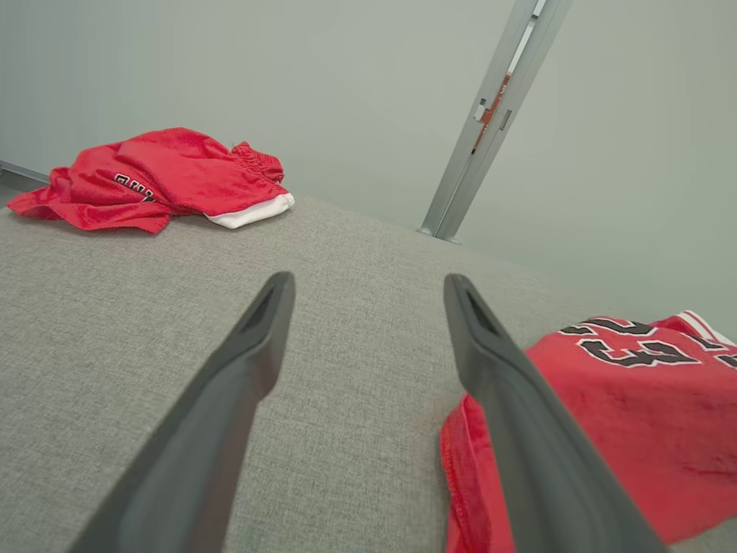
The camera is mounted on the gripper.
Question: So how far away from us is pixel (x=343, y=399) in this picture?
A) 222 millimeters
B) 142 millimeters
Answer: A

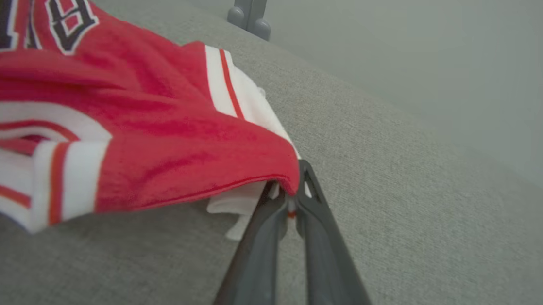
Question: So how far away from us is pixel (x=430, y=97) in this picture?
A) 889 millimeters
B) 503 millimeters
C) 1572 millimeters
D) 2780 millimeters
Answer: B

